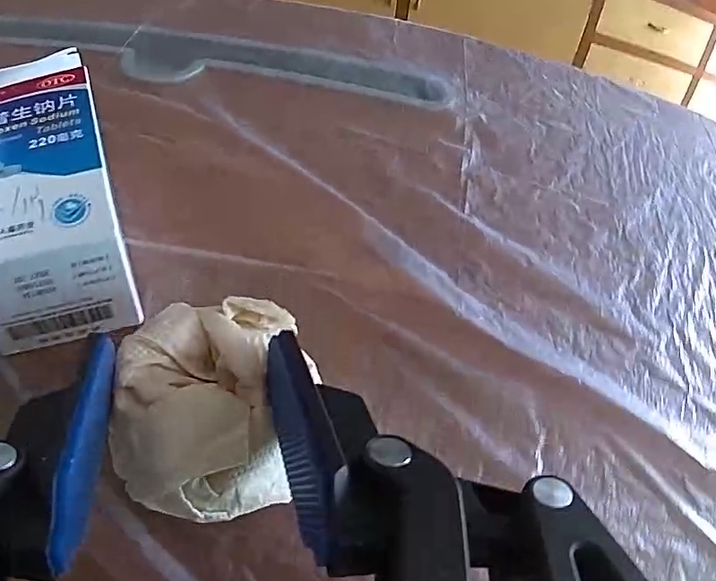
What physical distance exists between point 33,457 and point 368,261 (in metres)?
0.12

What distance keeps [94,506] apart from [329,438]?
73 millimetres

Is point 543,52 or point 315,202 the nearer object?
point 315,202

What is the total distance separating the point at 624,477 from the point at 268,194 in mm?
152

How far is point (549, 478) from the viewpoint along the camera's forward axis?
8.4 cm

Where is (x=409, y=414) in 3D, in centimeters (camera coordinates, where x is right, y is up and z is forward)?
(1.5, -3.4, 15.1)

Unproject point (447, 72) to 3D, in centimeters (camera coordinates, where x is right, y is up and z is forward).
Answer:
(4.8, 10.1, 25.1)

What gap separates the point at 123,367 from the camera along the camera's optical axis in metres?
0.12

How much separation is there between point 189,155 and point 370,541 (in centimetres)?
16.1

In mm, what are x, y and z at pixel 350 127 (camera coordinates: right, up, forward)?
(-1, 65, 216)

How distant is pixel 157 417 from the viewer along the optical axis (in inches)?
4.35

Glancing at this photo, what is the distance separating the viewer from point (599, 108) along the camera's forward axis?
255 millimetres

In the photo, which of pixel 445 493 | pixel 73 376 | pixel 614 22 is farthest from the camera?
pixel 614 22

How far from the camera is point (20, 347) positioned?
13.5 centimetres

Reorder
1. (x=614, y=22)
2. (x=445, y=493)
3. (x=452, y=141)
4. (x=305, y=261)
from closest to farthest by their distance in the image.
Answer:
(x=445, y=493) < (x=305, y=261) < (x=452, y=141) < (x=614, y=22)

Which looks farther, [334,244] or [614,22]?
[614,22]

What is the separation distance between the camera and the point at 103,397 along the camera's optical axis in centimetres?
10.0

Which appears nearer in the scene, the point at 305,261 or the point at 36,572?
the point at 36,572

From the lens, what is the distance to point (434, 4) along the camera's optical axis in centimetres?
138.1

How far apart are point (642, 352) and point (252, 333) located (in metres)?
0.14

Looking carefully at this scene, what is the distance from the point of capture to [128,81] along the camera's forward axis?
214 mm

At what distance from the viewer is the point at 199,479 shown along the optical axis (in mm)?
115

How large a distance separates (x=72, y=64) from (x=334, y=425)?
0.14 meters
